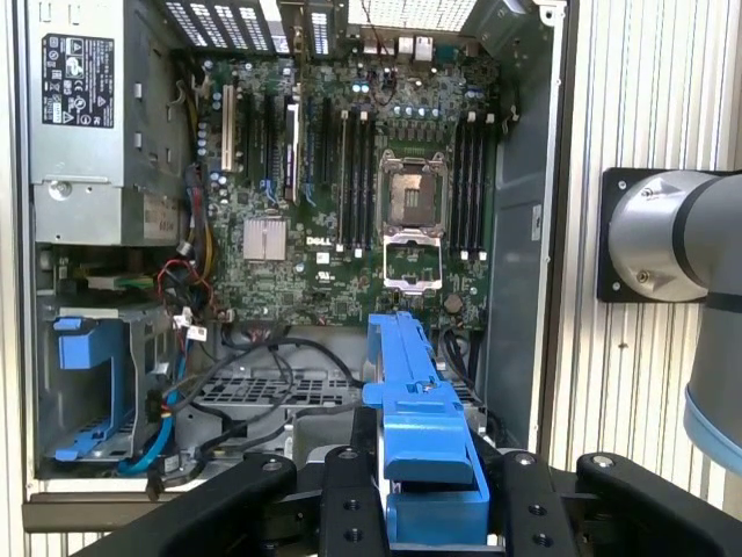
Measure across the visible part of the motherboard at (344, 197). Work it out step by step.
Physical span ≈ 29.2 cm
Edges: (341, 324), (349, 56)
Apparent span = √((349 - 341)² + (324 - 56)²) = 268 px
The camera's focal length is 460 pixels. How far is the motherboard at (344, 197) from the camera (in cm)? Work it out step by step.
Distance = focal length × physical span / apparent span = 460 × 29.2 / 268 = 50.1 cm
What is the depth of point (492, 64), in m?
0.50
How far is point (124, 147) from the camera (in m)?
0.34
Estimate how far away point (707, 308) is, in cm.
43.8
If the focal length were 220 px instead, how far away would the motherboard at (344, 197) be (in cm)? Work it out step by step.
Distance = focal length × physical span / apparent span = 220 × 29.2 / 268 = 24.0 cm
